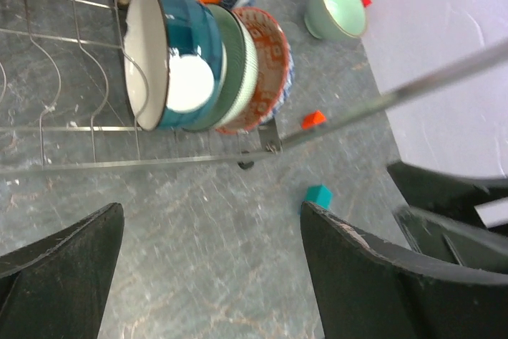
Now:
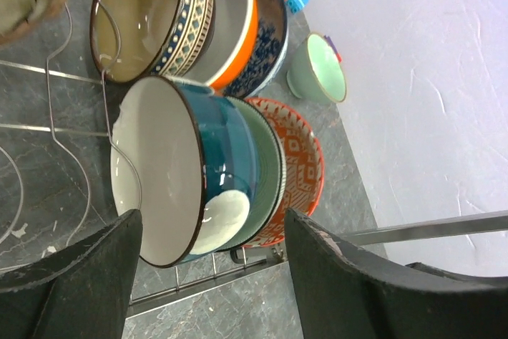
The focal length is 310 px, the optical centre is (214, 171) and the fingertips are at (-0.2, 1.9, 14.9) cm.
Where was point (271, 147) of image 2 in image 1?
[236, 34]
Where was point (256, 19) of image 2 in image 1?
out of view
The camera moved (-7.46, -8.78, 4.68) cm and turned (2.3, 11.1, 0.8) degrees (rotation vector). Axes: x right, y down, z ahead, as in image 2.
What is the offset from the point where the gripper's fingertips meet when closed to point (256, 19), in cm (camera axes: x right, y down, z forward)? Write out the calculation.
In image 1: out of view, so can't triangulate
Depth by eye ~ 21.7 cm
Right of the camera = (x - centre x) * depth / focal length = (256 - 214) * 21.7 / 310 = 2.9 cm
Down from the camera = (y - centre y) * depth / focal length = (19 - 171) * 21.7 / 310 = -10.6 cm
From the fingertips = (right, down, depth) - fingertips = (2.9, -10.6, 21.7) - (-0.2, 1.9, 14.9) = (3.1, -12.5, 6.8) cm
Between the fingers? no
